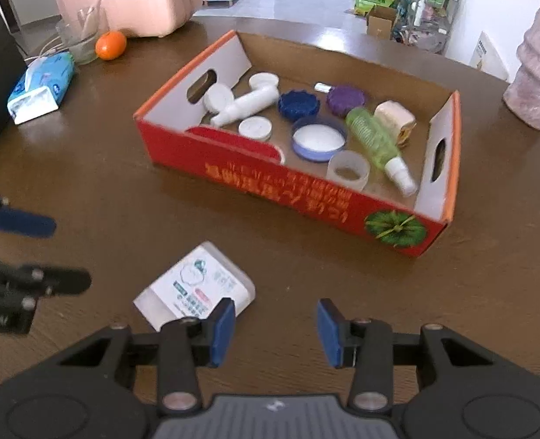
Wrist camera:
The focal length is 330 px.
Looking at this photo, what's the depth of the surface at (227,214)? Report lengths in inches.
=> Depth: 13.2 in.
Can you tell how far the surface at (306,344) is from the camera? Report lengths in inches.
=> 10.4 in or so.
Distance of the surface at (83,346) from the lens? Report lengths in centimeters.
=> It's roughly 7.2 cm from the lens.
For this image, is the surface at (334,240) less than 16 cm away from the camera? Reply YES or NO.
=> NO
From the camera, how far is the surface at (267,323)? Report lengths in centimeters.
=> The camera is 27.4 cm from the surface at (267,323).
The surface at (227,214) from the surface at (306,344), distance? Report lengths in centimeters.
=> Approximately 15.2 cm.
